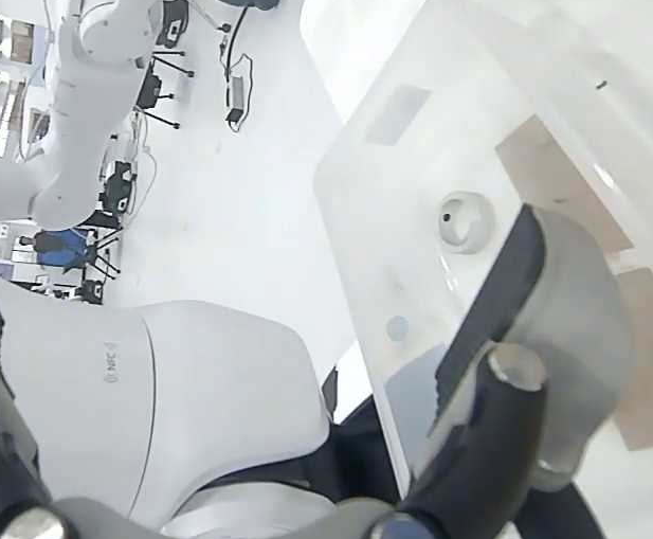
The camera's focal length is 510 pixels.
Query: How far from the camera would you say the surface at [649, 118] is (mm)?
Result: 327 mm
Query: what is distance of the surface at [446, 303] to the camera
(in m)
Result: 0.446 m
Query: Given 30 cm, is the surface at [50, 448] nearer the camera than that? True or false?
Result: false
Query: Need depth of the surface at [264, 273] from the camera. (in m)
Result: 2.189 m
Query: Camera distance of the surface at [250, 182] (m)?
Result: 2.390 m
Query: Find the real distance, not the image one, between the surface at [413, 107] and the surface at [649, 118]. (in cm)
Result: 14.8 cm
